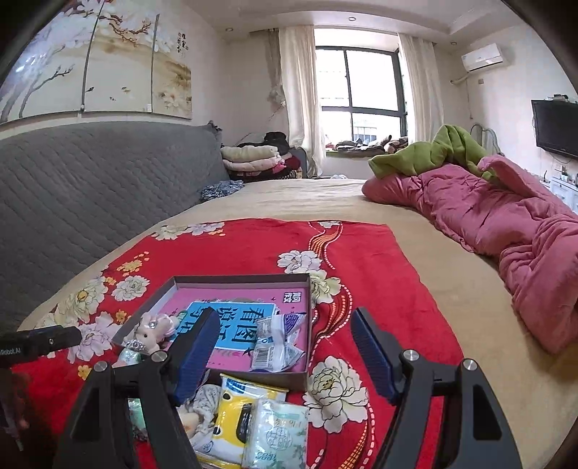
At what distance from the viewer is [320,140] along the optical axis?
7.961 feet

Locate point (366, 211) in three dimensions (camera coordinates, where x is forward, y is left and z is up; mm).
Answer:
(874, -332, 173)

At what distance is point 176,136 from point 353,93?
3025 millimetres

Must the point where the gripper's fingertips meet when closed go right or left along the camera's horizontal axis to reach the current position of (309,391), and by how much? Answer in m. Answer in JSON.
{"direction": "right", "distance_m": 0.025}

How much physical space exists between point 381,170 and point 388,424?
3.343 feet

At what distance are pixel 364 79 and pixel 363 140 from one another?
3.670 feet

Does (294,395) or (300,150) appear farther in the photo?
(300,150)

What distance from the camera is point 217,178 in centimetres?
166.3

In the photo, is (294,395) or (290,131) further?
(290,131)

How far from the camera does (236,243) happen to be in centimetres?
62.3

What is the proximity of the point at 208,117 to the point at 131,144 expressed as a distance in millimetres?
1409

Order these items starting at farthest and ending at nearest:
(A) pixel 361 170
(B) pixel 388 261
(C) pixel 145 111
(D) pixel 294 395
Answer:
(A) pixel 361 170 > (C) pixel 145 111 > (B) pixel 388 261 > (D) pixel 294 395

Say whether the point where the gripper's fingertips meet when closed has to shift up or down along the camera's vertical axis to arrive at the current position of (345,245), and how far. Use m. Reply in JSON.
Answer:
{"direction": "up", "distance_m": 0.054}

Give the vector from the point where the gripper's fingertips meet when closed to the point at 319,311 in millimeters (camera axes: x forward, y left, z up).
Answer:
(229, -54, -62)

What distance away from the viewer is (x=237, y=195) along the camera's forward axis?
1.367 metres

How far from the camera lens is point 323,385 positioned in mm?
214

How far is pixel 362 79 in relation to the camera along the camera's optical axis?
8.638 feet

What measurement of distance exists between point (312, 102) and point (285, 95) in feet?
1.157

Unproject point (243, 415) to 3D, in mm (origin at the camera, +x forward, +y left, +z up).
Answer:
(174, 43, -162)

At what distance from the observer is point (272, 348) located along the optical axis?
25.7 centimetres

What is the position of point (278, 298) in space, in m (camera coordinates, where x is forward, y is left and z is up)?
(0.403, 0.015, -0.084)

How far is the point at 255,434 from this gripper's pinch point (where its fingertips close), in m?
0.128

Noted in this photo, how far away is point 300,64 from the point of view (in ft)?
6.650

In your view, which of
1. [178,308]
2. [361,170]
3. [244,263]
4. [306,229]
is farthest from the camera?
[361,170]

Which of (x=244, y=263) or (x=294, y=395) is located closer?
(x=294, y=395)

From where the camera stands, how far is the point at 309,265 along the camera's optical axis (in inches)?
19.67

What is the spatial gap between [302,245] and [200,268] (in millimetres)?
271
